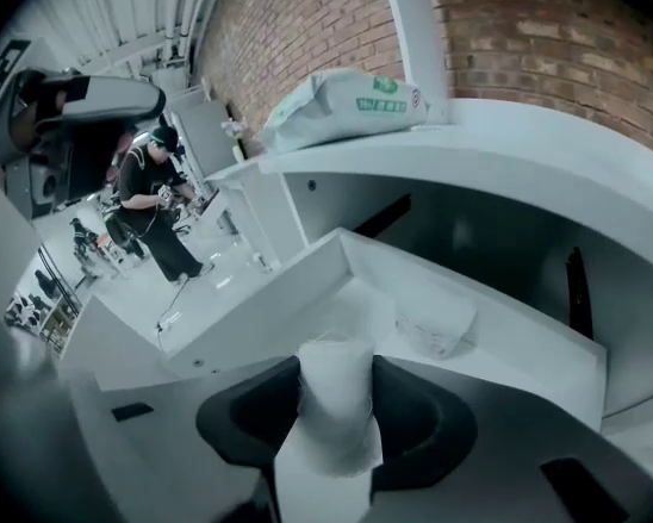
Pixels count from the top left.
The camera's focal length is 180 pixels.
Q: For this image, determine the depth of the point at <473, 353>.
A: 5.6 inches
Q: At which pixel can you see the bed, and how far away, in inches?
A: Can't see any bed
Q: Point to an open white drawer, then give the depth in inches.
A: <268, 299>, 8.3 inches
